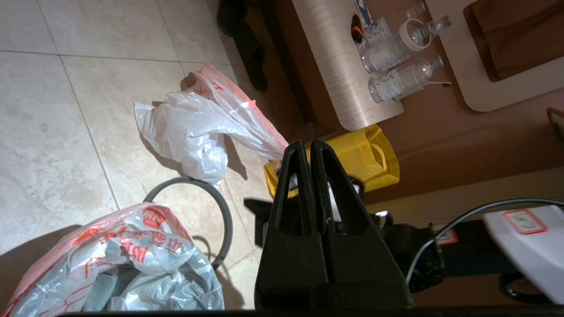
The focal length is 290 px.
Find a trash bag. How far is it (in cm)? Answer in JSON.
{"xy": [208, 111], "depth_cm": 66.3}
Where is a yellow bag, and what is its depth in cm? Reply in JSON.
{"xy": [363, 149], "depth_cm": 76.9}
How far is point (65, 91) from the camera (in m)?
0.597
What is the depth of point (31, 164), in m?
0.519
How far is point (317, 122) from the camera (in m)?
1.244
